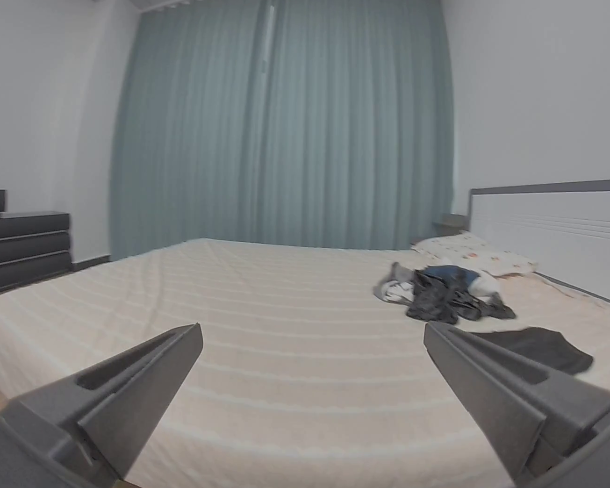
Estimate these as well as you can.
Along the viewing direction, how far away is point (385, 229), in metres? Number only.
1.93

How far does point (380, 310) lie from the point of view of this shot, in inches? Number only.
29

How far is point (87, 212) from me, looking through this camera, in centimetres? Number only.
184

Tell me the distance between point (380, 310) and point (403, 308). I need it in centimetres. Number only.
8

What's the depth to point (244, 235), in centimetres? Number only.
201

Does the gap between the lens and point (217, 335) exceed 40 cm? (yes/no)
yes

